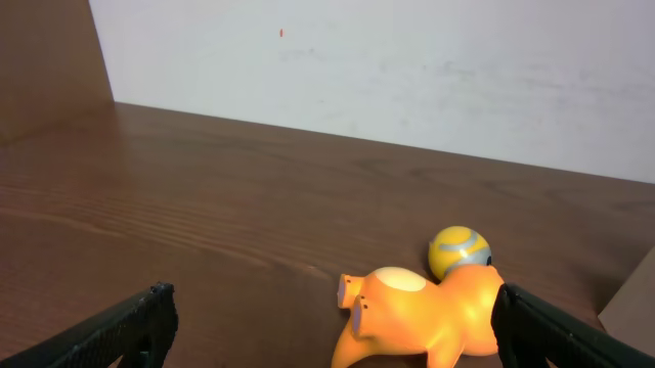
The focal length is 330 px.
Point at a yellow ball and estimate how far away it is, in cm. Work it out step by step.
Location: (460, 250)
Edge pixels: (428, 259), (485, 240)
Apparent span = √((485 - 428)² + (259 - 240)²) = 60 px
True span ≈ 5.5 cm
Depth = focal length × true span / apparent span = 330 × 5.5 / 60 = 30.2 cm
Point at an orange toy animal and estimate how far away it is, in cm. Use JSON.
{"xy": [430, 317], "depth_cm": 22.4}
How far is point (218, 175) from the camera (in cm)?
46.7
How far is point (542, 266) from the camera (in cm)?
36.8
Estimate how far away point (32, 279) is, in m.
0.29
